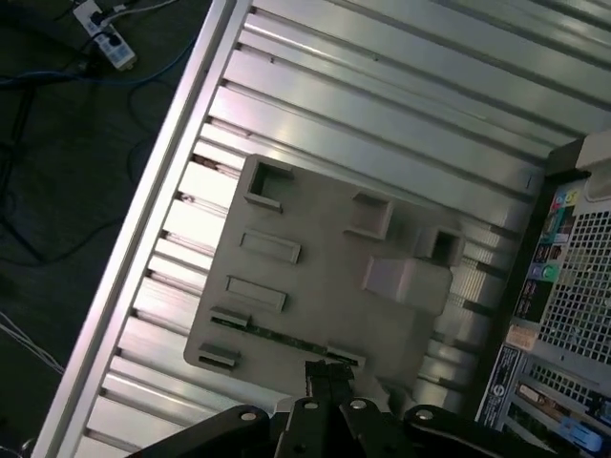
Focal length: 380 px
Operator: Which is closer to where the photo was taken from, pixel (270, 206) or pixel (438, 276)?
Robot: pixel (438, 276)
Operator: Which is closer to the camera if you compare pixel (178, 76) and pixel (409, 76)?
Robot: pixel (409, 76)
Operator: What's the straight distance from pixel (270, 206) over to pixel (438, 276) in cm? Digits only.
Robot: 16.2
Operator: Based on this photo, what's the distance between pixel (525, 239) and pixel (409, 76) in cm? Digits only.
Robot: 19.3
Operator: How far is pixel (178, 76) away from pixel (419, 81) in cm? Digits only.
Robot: 103.3
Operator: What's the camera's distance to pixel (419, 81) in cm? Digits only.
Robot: 37.2
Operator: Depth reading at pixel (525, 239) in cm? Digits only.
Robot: 35.1
